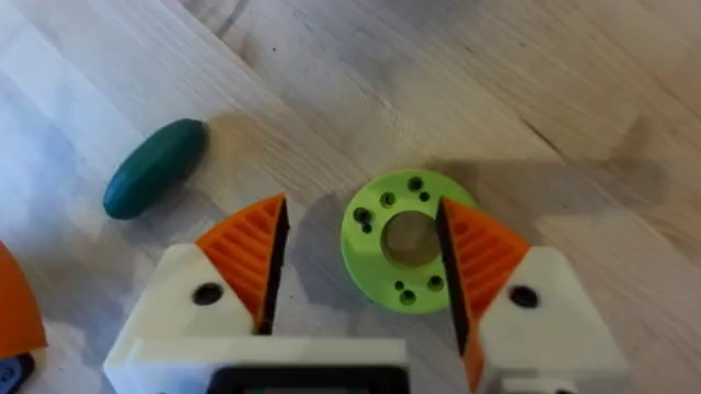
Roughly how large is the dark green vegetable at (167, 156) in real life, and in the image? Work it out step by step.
Real size ≈ 8.8 cm
Edges: (105, 209), (205, 125)
Size in the image = √((205 − 105)² + (209 − 125)²) = 131 px
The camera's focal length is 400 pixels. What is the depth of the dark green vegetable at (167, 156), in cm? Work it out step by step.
Distance from the camera = focal length × real size / size in the image = 400 × 8.8 / 131 = 26.9 cm
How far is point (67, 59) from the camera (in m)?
0.308
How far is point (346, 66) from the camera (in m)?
0.267
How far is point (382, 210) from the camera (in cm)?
24.4
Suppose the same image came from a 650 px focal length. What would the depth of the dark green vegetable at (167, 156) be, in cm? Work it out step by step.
Distance from the camera = focal length × real size / size in the image = 650 × 8.8 / 131 = 43.7 cm
